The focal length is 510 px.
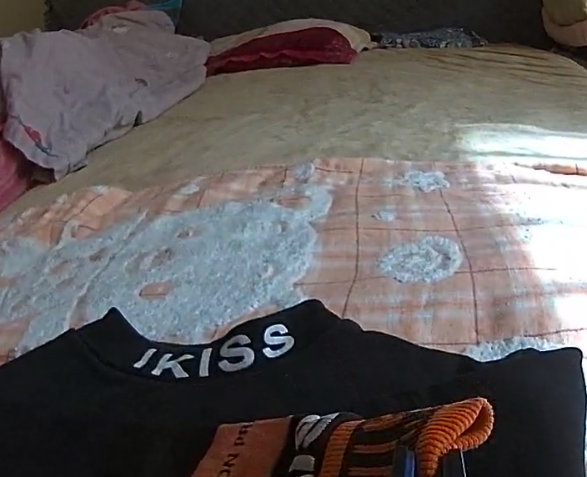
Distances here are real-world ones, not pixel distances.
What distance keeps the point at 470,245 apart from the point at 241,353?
200 millimetres

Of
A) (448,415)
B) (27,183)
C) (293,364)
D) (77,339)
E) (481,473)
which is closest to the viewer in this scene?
(448,415)

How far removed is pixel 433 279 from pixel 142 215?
1.021 ft

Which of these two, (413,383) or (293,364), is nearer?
(413,383)

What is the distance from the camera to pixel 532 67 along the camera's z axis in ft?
3.630

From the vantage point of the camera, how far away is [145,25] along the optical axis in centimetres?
156.2

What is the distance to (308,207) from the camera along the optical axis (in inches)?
18.31

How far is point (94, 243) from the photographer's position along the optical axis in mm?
479

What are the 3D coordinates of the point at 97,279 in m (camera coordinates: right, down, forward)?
(-0.168, 0.027, 0.412)

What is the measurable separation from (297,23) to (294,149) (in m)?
1.061

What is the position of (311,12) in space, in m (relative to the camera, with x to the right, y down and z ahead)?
(0.022, -0.845, 1.789)

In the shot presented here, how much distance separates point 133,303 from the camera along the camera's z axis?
1.197 feet

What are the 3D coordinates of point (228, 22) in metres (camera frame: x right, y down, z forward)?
(-0.290, -0.832, 1.861)

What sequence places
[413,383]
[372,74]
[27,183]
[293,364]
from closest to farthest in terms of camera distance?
[413,383], [293,364], [27,183], [372,74]

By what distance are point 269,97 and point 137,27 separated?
76.0cm

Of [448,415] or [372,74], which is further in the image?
[372,74]

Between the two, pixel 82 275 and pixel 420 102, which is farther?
pixel 420 102

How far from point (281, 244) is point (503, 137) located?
379mm

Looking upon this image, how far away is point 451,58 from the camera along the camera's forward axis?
1.279 metres

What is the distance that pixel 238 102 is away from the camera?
3.379 ft

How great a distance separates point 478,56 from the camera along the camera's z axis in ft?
4.292

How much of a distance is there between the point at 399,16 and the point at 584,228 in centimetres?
157.0

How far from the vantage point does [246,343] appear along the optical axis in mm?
265
